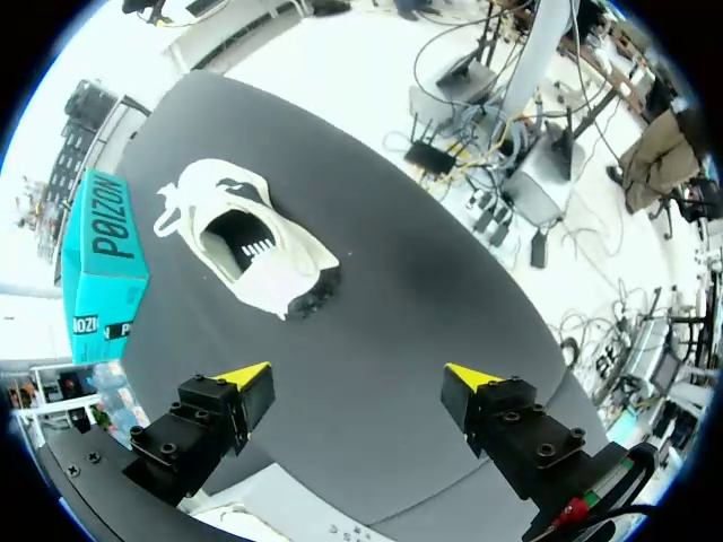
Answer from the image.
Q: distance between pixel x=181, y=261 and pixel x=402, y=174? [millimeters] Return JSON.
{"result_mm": 356}
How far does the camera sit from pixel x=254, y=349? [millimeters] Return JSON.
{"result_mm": 272}
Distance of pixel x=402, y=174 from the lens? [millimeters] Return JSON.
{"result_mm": 262}
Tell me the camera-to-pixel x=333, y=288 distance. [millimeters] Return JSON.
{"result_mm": 262}
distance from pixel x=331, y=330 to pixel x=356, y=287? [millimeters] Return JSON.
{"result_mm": 55}
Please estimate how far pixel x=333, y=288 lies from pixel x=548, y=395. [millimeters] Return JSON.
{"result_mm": 311}
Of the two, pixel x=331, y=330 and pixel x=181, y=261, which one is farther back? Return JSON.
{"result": "pixel x=181, y=261"}
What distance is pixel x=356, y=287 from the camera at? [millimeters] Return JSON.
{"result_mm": 259}
